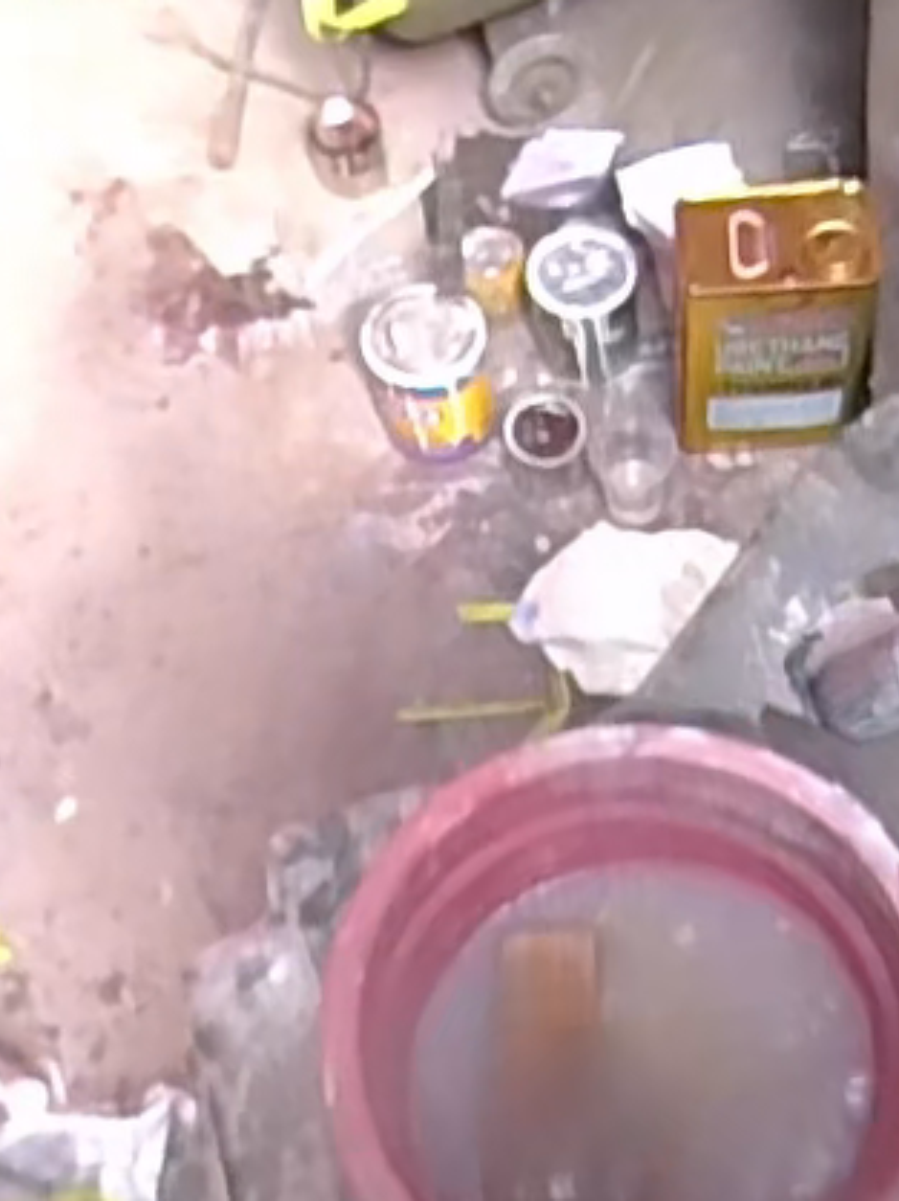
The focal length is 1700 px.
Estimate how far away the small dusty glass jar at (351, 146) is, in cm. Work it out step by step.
Opposite edges: (346, 95), (346, 197)
Real size ≈ 10.4 cm
Size in pixels = 197 − 95 = 102 px
Distance from the camera = focal length × real size ÷ size in pixels = 1700 × 10.4 ÷ 102 = 173.3 cm
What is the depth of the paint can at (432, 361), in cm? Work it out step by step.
Opposite edges: (424, 282), (424, 460)
Real size ≈ 16.4 cm
Size in pixels = 460 − 282 = 178 px
Distance from the camera = focal length × real size ÷ size in pixels = 1700 × 16.4 ÷ 178 = 156.6 cm
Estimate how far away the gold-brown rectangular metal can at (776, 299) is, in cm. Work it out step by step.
Opposite edges: (776, 184), (776, 448)
Real size ≈ 23.3 cm
Size in pixels = 448 − 184 = 264 px
Distance from the camera = focal length × real size ÷ size in pixels = 1700 × 23.3 ÷ 264 = 150.0 cm
